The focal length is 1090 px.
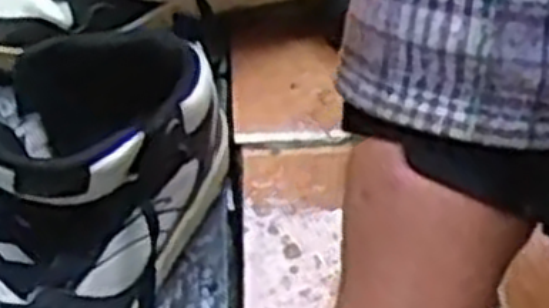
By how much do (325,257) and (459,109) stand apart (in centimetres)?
32.8

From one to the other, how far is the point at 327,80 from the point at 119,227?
21.1 cm

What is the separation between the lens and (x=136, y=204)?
1.797ft

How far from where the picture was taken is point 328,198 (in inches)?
25.35

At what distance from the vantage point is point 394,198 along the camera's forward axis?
317mm

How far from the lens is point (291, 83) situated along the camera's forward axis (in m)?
0.69

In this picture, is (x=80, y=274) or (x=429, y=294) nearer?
(x=429, y=294)

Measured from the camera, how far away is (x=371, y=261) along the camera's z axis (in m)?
0.32

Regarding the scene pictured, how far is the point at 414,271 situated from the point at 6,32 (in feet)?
1.35

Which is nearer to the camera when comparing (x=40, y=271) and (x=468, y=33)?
(x=468, y=33)

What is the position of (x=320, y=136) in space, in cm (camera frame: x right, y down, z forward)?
(2.8, -1.1, 68.4)

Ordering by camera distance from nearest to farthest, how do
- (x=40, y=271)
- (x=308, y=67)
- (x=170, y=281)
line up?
1. (x=40, y=271)
2. (x=170, y=281)
3. (x=308, y=67)

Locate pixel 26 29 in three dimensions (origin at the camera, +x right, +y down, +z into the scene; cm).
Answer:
(-15.0, -7.6, 65.4)

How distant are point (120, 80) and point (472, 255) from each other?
307 millimetres

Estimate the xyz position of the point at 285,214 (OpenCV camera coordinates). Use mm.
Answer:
(7, 35, 638)

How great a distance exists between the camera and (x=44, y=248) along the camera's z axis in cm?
53.9

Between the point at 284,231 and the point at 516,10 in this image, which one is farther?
the point at 284,231

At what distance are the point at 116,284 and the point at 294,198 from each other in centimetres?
13.3

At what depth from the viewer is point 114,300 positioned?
56.2cm

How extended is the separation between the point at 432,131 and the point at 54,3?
0.38 m

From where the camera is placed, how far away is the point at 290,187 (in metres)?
0.65

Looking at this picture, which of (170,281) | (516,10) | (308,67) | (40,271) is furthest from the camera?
(308,67)

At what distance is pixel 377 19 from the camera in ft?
1.05
